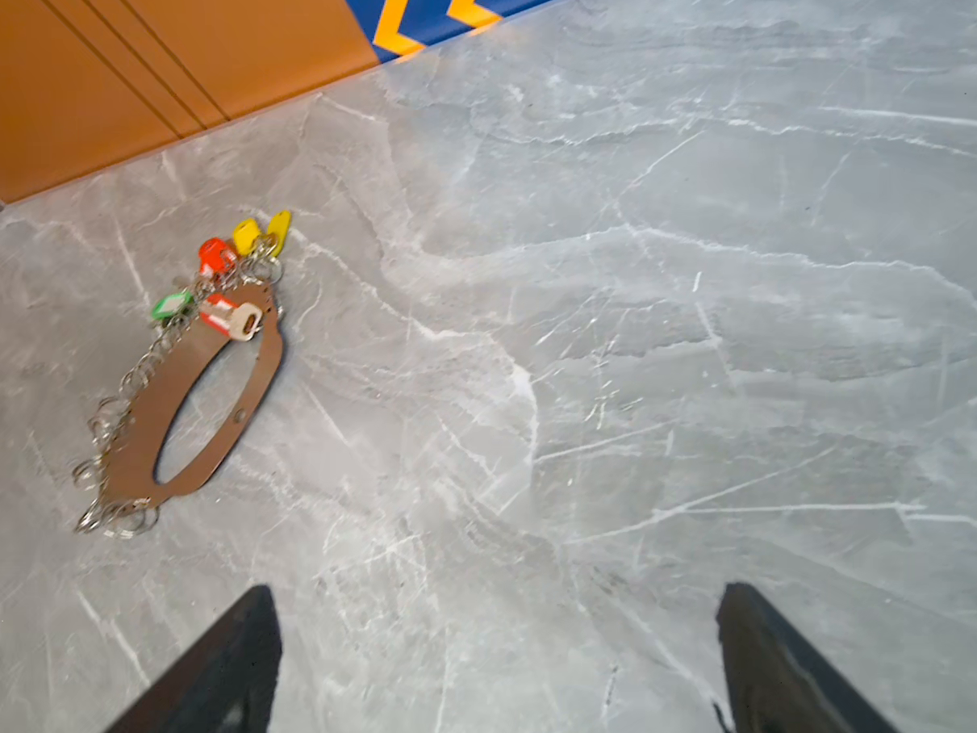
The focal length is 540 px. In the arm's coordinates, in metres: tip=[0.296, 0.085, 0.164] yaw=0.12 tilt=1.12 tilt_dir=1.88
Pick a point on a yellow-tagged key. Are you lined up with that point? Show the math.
Yellow-tagged key: pixel (244, 240)
Going straight down, the gripper lands at: (638, 664)
Error right in the image ≈ -0.278 m
Error up in the image ≈ 0.288 m
Image right, in the arm's axes = (cos(yaw), sin(yaw)) = (cos(0.12), sin(0.12)) = (0.993, 0.120)
Image up, in the arm's axes = (-sin(yaw), cos(yaw)) = (-0.120, 0.993)
Move = error right * image right + error up * image up = -0.278 * (0.993, 0.120) + 0.288 * (-0.120, 0.993) = (-0.311, 0.253) m
Target = tip + move = (0.296, 0.085) + (-0.311, 0.253) = (-0.015, 0.338) m
Distance to move = sqrt((-0.311)^2 + 0.253^2) = 0.401 m
Lined up (within 0.02 m)? 0.401 >= 0.02, so no
